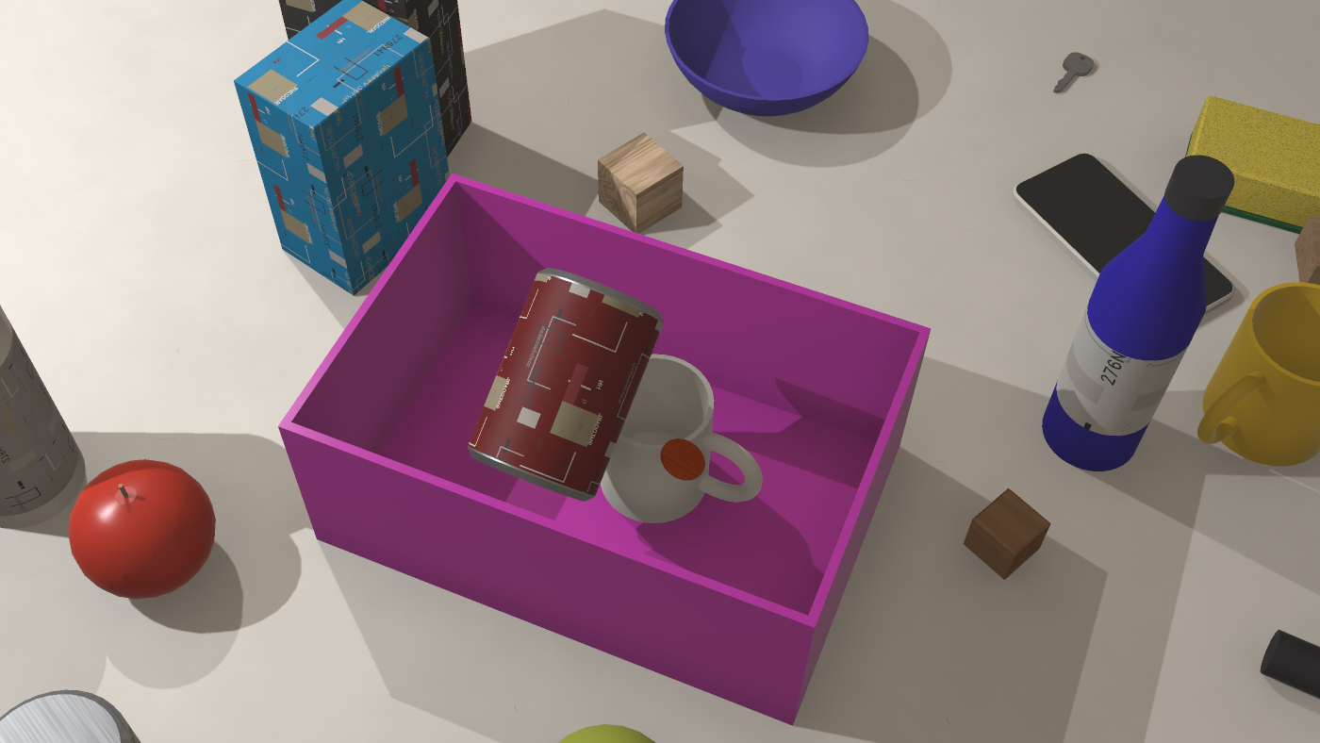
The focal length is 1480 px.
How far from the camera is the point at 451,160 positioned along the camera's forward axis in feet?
3.491

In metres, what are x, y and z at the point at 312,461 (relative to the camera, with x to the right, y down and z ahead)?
(-0.188, 0.049, 0.799)

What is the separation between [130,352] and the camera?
3.145ft

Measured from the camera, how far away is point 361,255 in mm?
971

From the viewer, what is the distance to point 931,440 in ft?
3.044

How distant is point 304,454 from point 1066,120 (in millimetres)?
623

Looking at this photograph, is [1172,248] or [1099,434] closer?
[1172,248]

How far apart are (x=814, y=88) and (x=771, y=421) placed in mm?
303

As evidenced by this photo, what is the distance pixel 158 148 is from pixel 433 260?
0.973ft

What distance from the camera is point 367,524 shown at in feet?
2.737

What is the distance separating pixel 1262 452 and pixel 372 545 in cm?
54.2

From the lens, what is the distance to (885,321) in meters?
0.831

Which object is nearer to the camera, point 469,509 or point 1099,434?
point 469,509

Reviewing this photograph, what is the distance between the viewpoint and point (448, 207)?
89.1cm

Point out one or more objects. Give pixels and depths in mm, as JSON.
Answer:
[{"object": "mug", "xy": [657, 421], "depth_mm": 911}, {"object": "can", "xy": [566, 384], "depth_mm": 768}]

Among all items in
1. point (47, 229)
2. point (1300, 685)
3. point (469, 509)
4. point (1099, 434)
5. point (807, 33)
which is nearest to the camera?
point (469, 509)

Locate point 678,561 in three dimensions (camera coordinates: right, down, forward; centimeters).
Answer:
(1.1, 11.2, 87.1)

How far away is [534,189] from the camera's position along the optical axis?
1.048m
